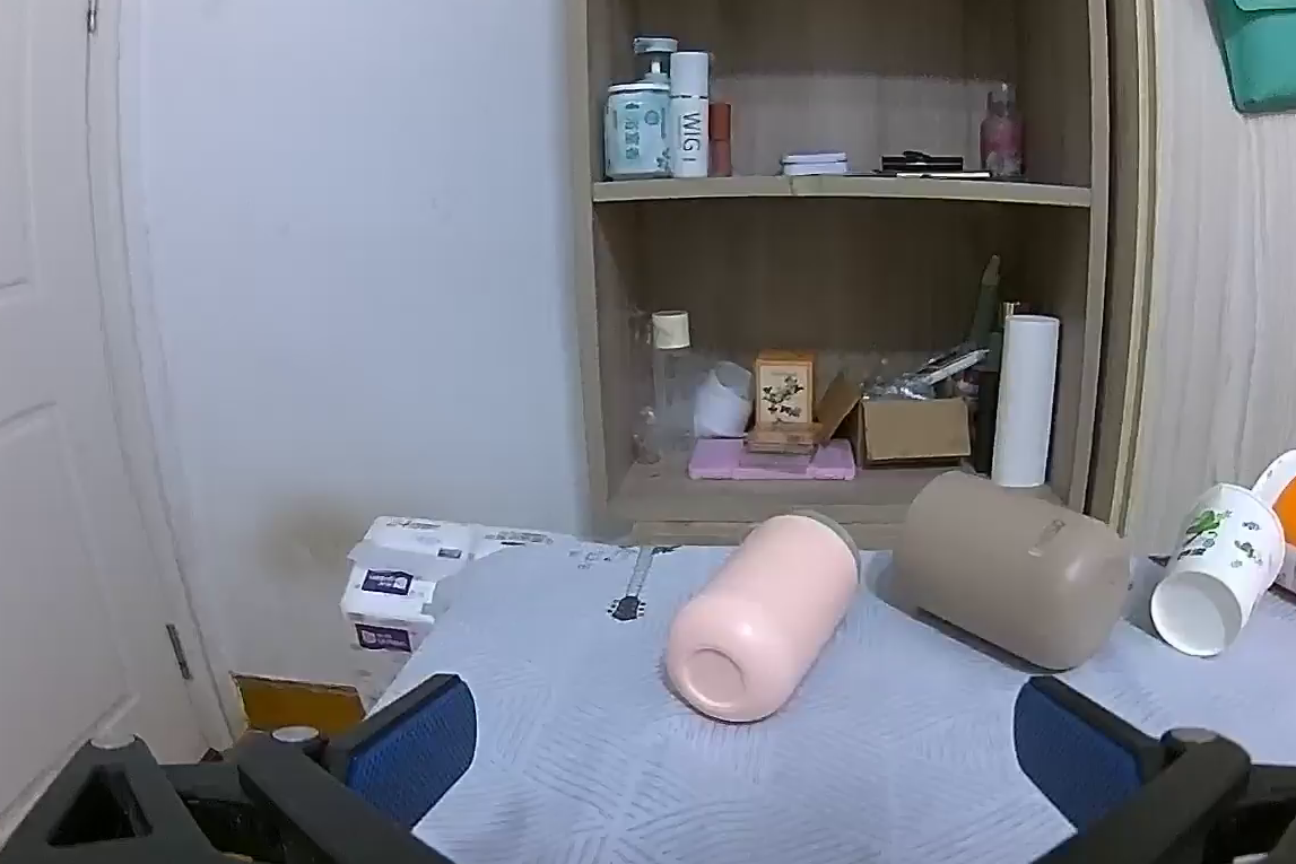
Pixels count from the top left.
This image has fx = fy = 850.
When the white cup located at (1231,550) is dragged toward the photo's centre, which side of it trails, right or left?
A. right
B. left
A
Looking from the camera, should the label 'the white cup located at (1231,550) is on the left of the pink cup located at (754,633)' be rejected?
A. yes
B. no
A
